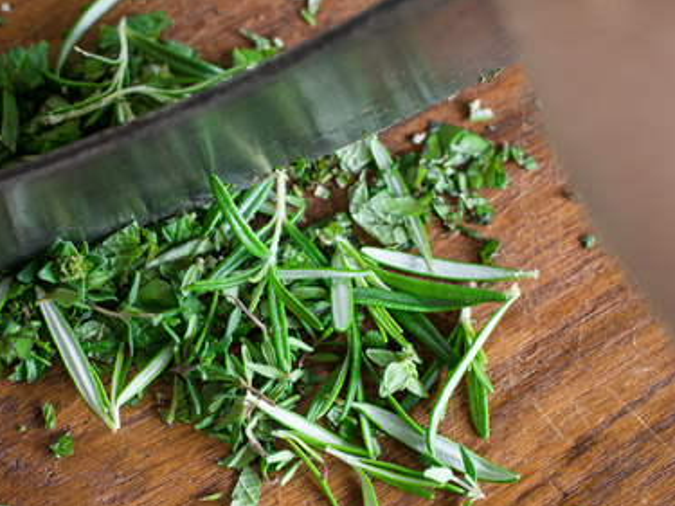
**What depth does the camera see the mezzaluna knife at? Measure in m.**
0.277

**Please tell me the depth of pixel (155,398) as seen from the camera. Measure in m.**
0.317

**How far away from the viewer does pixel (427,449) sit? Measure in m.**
0.307

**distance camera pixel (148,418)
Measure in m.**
0.315

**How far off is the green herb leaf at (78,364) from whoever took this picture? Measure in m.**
0.312

